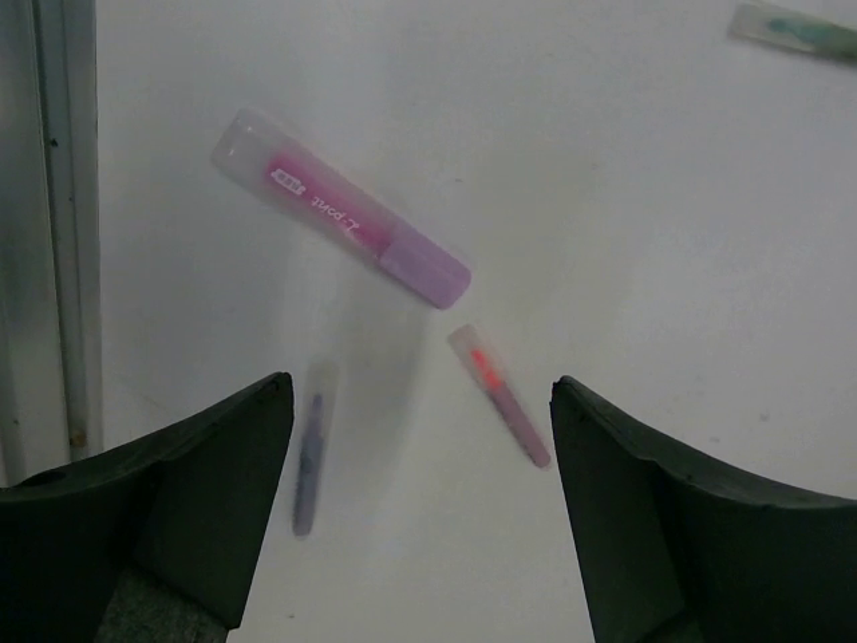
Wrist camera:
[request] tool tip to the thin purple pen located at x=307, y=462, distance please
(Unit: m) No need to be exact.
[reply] around 0.16 meters
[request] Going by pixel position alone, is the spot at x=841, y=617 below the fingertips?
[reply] yes
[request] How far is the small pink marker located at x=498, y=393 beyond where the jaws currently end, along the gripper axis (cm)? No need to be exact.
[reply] around 7 centimeters
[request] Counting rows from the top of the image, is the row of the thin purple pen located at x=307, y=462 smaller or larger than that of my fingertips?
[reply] larger
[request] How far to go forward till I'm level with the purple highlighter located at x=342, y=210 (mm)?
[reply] around 85 millimeters
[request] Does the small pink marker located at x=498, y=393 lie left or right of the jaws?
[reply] right
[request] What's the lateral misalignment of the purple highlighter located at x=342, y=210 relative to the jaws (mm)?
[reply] left 34 millimeters
